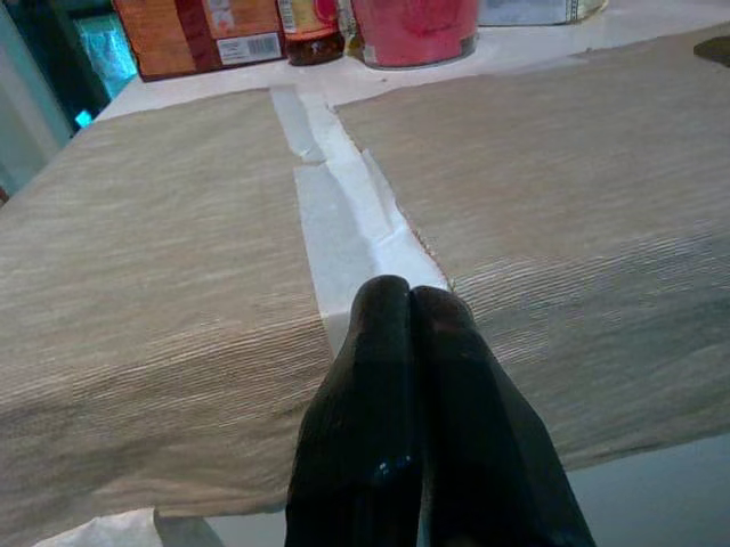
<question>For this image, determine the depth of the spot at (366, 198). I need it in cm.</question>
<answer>It's 22.2 cm away.</answer>
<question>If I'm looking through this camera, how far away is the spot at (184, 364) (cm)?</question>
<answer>The spot at (184, 364) sits about 15.6 cm away.</answer>
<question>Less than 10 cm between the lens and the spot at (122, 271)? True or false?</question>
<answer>False</answer>
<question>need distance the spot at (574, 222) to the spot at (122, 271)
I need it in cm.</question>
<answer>Around 18.8 cm.</answer>
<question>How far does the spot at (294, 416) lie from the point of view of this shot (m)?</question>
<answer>It's about 0.176 m away.</answer>
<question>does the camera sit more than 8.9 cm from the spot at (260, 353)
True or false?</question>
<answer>True</answer>
